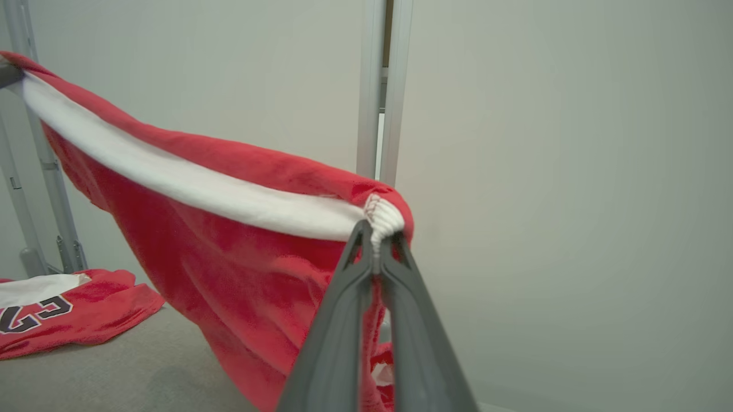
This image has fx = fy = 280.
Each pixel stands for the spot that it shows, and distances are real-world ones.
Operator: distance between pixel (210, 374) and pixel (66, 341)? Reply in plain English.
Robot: The direct distance between pixel (210, 374) and pixel (66, 341) works out to 19.4 cm.
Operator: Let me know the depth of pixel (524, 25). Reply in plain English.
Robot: Pixel (524, 25) lies at roughly 43.5 cm from the camera.
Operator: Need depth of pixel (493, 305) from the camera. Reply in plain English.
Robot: The camera is separated from pixel (493, 305) by 53.8 cm.
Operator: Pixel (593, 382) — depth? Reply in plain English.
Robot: Looking through the camera, pixel (593, 382) is about 51.2 cm away.
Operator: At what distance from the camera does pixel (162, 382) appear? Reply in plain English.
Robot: The distance from the camera to pixel (162, 382) is 30.9 cm.
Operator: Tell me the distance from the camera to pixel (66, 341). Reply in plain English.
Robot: The camera is separated from pixel (66, 341) by 33.3 cm.
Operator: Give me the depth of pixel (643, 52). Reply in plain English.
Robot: The depth of pixel (643, 52) is 39.5 cm.
